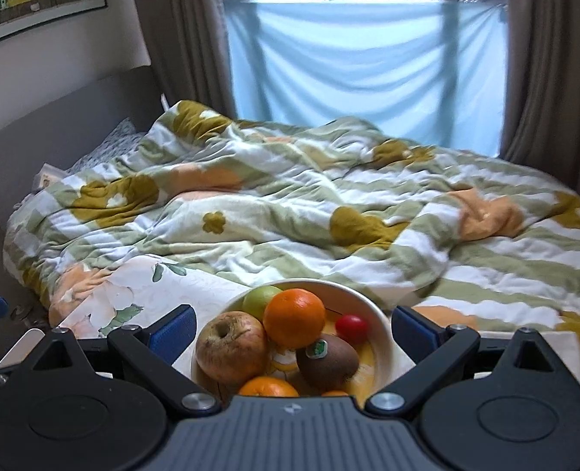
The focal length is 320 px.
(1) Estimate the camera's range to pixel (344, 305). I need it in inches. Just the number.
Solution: 13.4
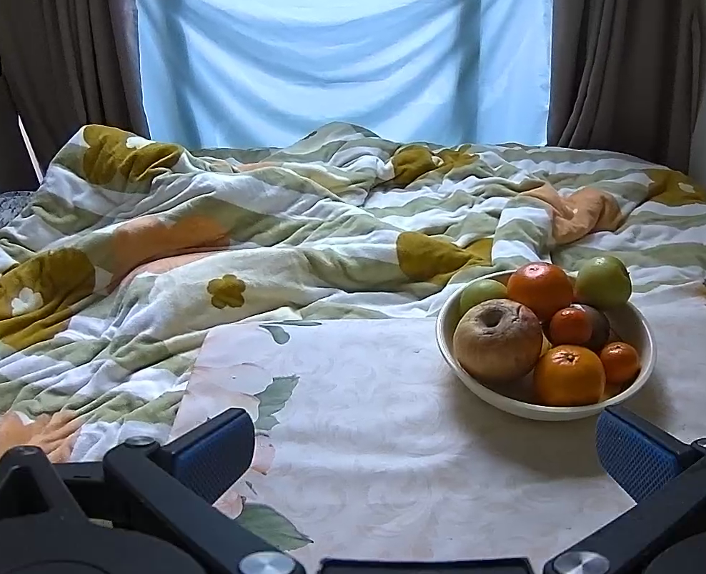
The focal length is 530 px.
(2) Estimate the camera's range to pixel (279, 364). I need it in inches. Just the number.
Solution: 19.1
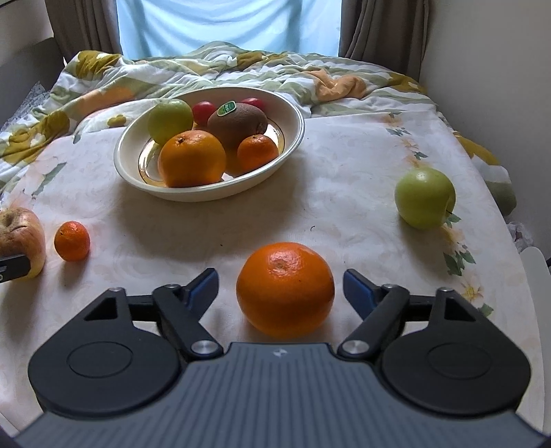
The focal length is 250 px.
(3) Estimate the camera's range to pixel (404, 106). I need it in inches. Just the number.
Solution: 28.1
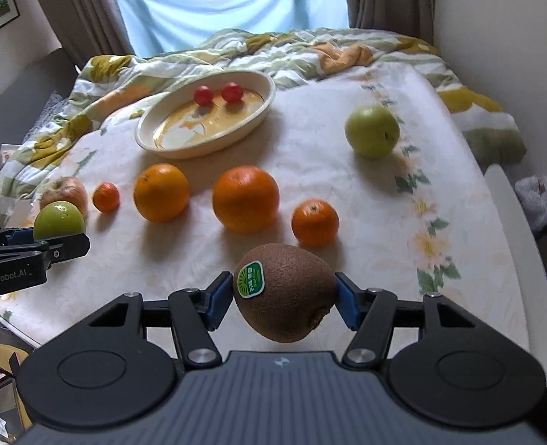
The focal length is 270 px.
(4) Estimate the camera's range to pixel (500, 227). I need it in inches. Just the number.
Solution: 6.7
